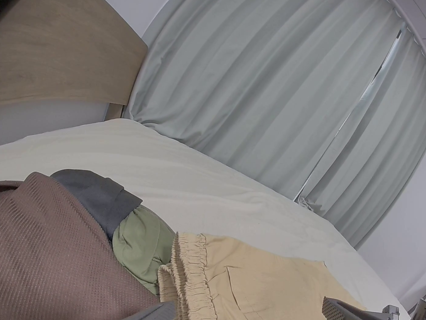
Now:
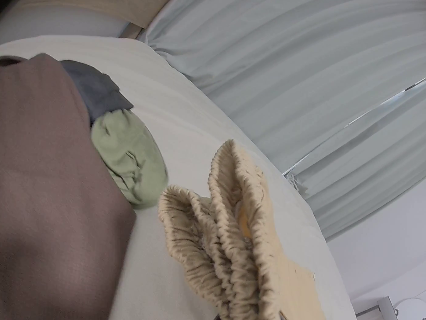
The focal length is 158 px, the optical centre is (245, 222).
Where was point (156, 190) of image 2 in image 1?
hidden
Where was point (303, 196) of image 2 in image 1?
[320, 213]
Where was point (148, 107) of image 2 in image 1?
[155, 192]
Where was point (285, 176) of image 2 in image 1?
[296, 201]
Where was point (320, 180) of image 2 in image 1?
[331, 193]
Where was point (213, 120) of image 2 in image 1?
[215, 177]
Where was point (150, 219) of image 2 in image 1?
hidden
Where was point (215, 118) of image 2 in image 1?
[216, 173]
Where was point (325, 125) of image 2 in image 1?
[317, 141]
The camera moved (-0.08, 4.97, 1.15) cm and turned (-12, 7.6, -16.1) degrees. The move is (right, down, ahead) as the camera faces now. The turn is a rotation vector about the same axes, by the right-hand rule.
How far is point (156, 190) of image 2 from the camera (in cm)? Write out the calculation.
Same point in image 1: hidden, so can't triangulate
Depth by eye ≈ 16.7 cm
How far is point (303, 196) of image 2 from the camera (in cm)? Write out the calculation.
Same point in image 1: (320, 213)
Lens distortion: small
With the camera's turn undone = (320, 213) rotated by (12, -7.6, 16.1) degrees = (301, 199)
Parallax in y = 199 − 196 = 3 px, too small to triangulate
Depth by eye ≈ 154.9 cm
